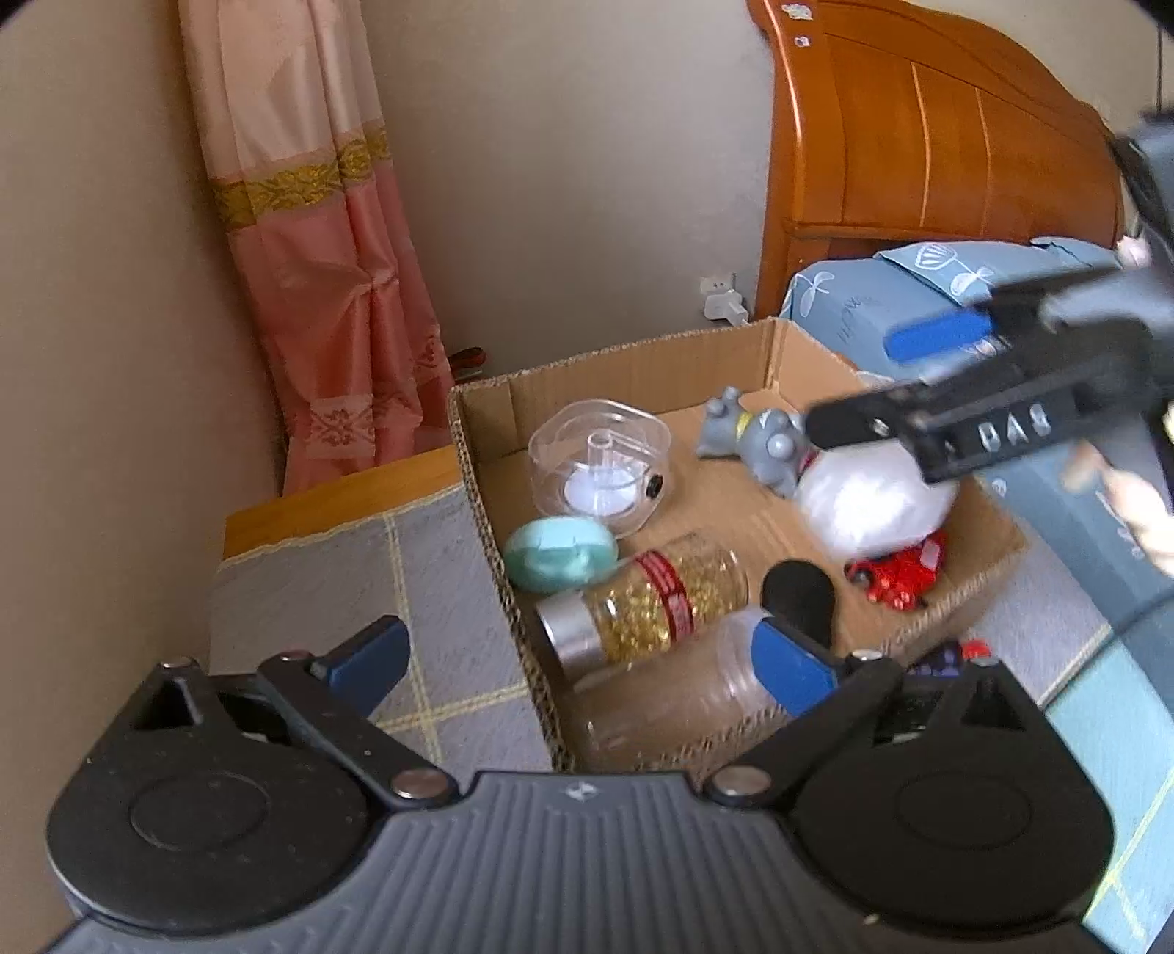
Drag the grey checked cloth at pixel column 331, row 588 horizontally toward the nearest side edge of the frame. Which of its sides is at the front, left or right?
Answer: left
Which direction, left or right, would a camera pan that heads away from the black cap at pixel column 800, row 597?
Answer: left
